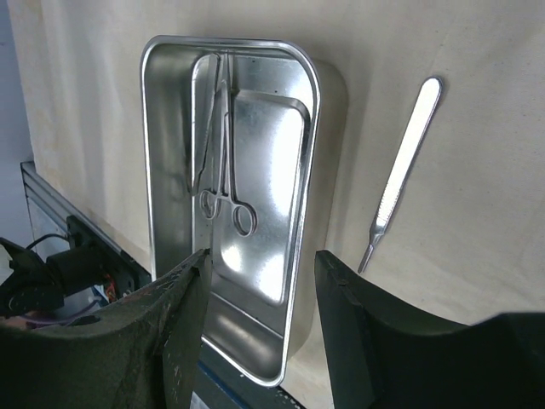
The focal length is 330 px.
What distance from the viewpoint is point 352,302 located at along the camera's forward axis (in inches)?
3.35

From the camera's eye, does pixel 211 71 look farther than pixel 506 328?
Yes

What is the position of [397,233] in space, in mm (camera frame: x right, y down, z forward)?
(74, 15, 199)

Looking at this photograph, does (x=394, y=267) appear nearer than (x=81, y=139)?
Yes

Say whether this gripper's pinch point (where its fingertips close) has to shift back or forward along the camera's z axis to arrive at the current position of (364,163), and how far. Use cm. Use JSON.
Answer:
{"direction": "forward", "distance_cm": 5.1}

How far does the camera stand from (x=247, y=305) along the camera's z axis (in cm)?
30.8

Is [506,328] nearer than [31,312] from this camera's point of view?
Yes

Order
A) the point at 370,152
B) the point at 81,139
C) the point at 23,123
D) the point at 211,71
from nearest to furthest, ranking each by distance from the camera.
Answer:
the point at 370,152 < the point at 211,71 < the point at 81,139 < the point at 23,123

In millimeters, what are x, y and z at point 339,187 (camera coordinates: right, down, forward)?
(43, -13, 216)

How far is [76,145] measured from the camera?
45.4cm

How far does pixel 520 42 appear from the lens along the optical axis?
0.141m

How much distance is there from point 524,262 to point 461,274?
2.9cm

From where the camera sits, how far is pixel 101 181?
16.93 inches

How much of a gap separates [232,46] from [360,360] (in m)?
0.172

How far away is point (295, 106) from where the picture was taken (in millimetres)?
220

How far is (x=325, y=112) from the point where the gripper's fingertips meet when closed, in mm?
78

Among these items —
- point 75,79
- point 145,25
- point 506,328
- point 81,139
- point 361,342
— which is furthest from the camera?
point 81,139

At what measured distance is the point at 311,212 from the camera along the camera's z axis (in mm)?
202

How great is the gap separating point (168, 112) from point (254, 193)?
97 mm

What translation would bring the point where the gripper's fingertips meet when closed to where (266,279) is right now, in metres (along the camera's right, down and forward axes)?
(-0.001, 0.041, 0.132)

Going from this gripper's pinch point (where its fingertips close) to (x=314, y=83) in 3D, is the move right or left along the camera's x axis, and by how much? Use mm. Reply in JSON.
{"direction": "right", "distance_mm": 24}

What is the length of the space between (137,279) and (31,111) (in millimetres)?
344

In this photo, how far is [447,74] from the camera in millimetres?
161

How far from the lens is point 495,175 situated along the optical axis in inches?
6.29

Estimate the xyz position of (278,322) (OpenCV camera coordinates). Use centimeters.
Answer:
(0.6, 9.9, 28.6)

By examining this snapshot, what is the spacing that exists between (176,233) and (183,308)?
9.23 inches

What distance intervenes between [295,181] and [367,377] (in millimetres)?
173
